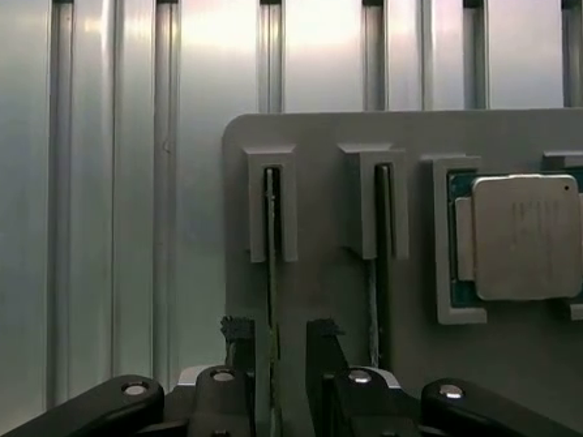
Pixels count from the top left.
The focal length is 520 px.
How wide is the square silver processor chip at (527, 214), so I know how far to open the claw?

Close to 0.038 m.

